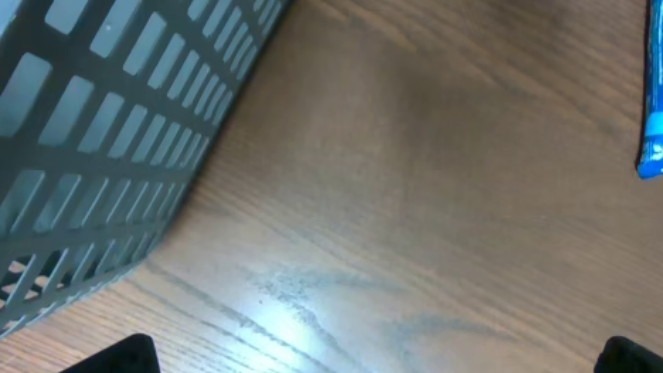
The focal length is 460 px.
Prompt: From this vantage point, how far off is the spot at pixel (605,46) (centimeters)? Round it.
Response: 36 centimeters

Prompt: Please tell me the depth of the spot at pixel (597,81) as seen from the camera. In centimeters, please. Round it.
Response: 36 centimeters

Prompt: What's the camera's distance to the spot at pixel (403,48) (centimeters)? Round it.
Response: 37 centimeters

Prompt: Which is the more faraway one, the spot at pixel (6,138) or the spot at pixel (309,326)?
Response: the spot at pixel (309,326)

